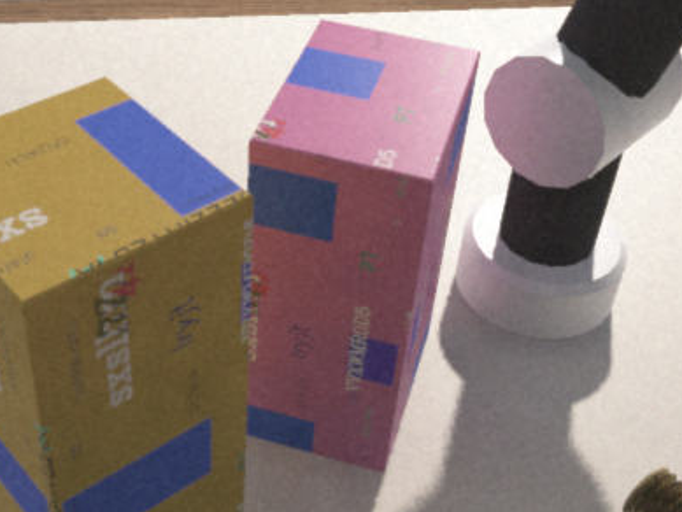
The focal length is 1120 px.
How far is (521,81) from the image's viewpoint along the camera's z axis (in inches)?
18.47

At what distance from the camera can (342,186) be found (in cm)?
38.0

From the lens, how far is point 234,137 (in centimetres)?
64.5

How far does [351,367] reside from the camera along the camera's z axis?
43.6cm

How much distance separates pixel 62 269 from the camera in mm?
269

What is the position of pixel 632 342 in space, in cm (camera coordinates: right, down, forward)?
(14.0, 4.2, 54.4)

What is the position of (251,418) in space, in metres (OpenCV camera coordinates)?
(-0.038, 0.069, 0.473)

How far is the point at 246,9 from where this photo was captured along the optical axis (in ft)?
6.772

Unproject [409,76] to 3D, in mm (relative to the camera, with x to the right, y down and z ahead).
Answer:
(25, -66, 415)

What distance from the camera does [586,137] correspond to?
460 millimetres

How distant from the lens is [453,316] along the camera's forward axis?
548 millimetres

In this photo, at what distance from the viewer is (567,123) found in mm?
463
